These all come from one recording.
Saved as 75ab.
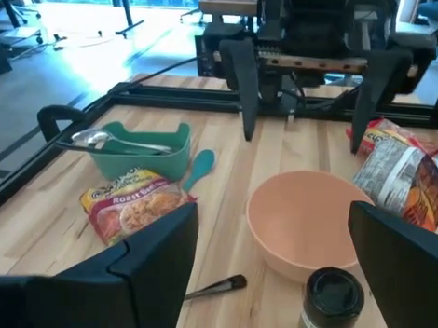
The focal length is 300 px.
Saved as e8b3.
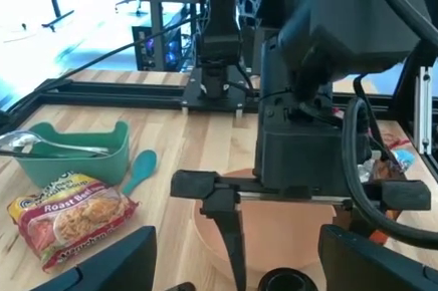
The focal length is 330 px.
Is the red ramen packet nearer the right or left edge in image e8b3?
left
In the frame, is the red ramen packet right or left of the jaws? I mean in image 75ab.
left
